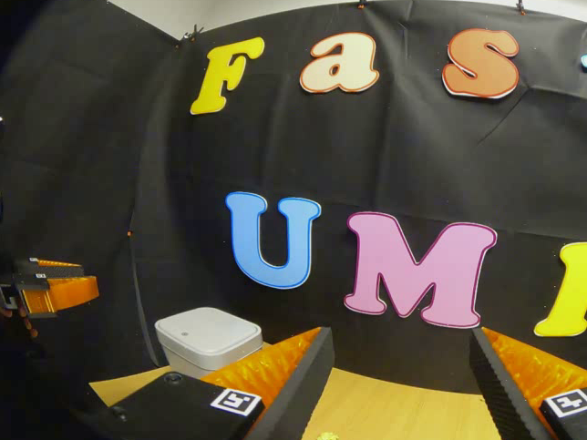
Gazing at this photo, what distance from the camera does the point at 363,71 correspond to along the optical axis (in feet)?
2.263

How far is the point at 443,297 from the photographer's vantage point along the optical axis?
60.1 cm

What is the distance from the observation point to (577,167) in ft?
1.288

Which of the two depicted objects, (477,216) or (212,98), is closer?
(477,216)

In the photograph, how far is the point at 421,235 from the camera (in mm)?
616

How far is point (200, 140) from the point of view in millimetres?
974

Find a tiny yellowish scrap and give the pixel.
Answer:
(326, 437)

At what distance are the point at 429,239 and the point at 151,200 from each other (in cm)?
88.5

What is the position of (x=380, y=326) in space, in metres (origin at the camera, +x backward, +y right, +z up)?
(-0.710, 0.213, -0.328)

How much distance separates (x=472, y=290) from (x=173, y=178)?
3.356ft

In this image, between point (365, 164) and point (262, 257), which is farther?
point (262, 257)

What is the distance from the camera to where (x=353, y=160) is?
0.706 metres

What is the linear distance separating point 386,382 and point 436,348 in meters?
0.244

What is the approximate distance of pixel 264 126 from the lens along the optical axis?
834mm

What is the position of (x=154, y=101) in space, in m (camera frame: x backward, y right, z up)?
(-0.980, -0.595, 0.491)

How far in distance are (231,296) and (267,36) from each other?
3.340 ft

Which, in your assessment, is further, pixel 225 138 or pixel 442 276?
pixel 225 138

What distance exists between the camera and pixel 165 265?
961 mm
